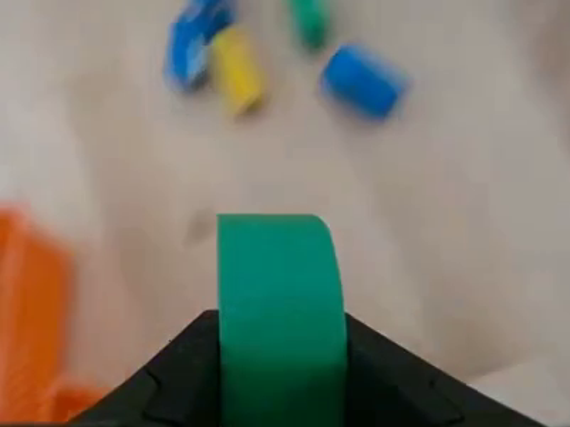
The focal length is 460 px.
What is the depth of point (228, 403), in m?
0.084
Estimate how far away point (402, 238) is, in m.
0.224
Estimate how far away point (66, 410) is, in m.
0.197
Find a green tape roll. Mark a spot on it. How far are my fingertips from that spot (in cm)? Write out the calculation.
Where the fingertips would meet: pixel (282, 335), depth ≈ 10.9 cm
Green tape roll: pixel (275, 335), depth ≈ 8.4 cm
Ahead = object depth − fingertip depth = 8.4 − 10.9 = -2.5 cm
Right of the fingertips ≈ -0.4 cm
Down from the fingertips ≈ -0.4 cm
Total distance = √(ahead² + right² + down²) = √((-2.5)² + (-0.4)² + (-0.4)²) = 2.6 cm
